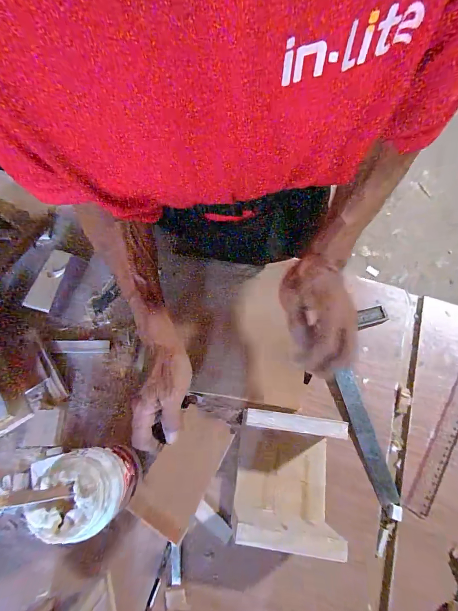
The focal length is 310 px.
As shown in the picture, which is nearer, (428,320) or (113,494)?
(113,494)

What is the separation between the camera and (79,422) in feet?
1.384

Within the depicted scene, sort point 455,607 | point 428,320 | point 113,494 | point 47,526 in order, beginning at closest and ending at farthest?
point 47,526, point 113,494, point 455,607, point 428,320

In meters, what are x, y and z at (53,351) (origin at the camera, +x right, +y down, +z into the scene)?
(-0.254, 0.067, 0.446)

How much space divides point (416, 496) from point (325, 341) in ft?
0.903

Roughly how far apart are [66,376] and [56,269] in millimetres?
168

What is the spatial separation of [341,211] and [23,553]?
21.83 inches

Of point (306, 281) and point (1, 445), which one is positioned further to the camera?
point (1, 445)

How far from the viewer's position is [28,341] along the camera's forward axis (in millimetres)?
433

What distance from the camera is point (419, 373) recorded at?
0.453 m

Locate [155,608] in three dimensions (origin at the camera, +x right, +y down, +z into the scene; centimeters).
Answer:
(-8.4, 34.7, 35.3)

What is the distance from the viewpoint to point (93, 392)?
0.438 metres

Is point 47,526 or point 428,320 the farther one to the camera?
point 428,320

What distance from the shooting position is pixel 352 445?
41.3 centimetres

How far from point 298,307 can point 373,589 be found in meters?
0.349

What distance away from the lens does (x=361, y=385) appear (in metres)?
0.445

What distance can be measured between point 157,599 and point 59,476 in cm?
21.6

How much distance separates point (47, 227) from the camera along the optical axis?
51.9 centimetres

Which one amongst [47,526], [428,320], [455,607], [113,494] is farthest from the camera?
[428,320]

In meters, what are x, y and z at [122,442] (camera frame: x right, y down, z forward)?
(-0.140, 0.180, 0.407)

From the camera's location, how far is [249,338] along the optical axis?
18.13 inches

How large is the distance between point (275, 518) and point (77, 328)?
14.55 inches

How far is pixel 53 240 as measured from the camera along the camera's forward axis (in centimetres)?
51.4
